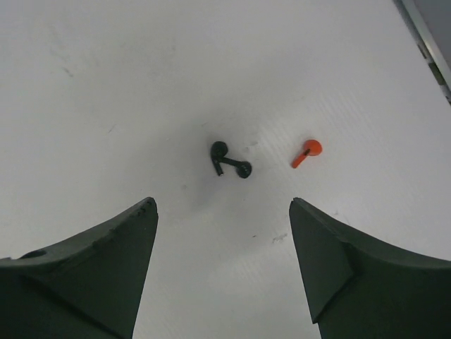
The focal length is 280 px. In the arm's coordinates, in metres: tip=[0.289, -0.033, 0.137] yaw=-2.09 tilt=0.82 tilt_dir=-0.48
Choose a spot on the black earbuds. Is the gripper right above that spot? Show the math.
Black earbuds: at (229, 161)
Where the gripper would land: (230, 182)
Gap right in the image ~ -0.001 m
Gap up in the image ~ 0.021 m
Image right, in the arm's axes = (cos(yaw), sin(yaw)) = (cos(-2.09), sin(-2.09)) = (-0.496, -0.868)
Image up, in the arm's axes = (-sin(yaw), cos(yaw)) = (0.868, -0.496)
Move = gap right * image right + gap up * image up = -0.001 * (-0.496, -0.868) + 0.021 * (0.868, -0.496) = (0.019, -0.010) m
New position = tip + move = (0.289, -0.033) + (0.019, -0.010) = (0.308, -0.043) m
Length of the move = sqrt(0.019**2 + (-0.010)**2) = 0.021 m
Lined up (within 0.02 m)? 0.021 >= 0.02, so no
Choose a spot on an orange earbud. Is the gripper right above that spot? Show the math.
Orange earbud: at (306, 151)
Where the gripper would land: (230, 182)
Gap right in the image ~ 0.070 m
Gap up in the image ~ 0.030 m
Image right, in the arm's axes = (cos(yaw), sin(yaw)) = (cos(-2.09), sin(-2.09)) = (-0.496, -0.868)
Image up, in the arm's axes = (-sin(yaw), cos(yaw)) = (0.868, -0.496)
Move = gap right * image right + gap up * image up = 0.070 * (-0.496, -0.868) + 0.030 * (0.868, -0.496) = (-0.009, -0.076) m
New position = tip + move = (0.289, -0.033) + (-0.009, -0.076) = (0.280, -0.109) m
Length of the move = sqrt((-0.009)**2 + (-0.076)**2) = 0.077 m
Lined up (within 0.02 m)? 0.077 >= 0.02, so no
